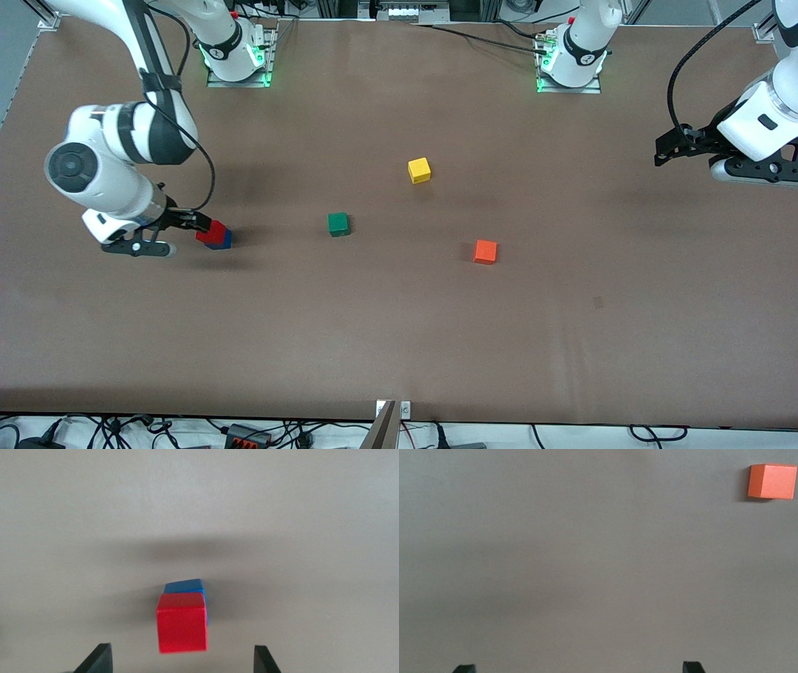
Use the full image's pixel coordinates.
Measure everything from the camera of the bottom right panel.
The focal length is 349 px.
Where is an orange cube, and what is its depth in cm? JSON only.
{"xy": [771, 481], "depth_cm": 50.1}
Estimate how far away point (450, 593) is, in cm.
58.0
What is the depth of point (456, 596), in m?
0.58
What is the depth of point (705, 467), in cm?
54.5
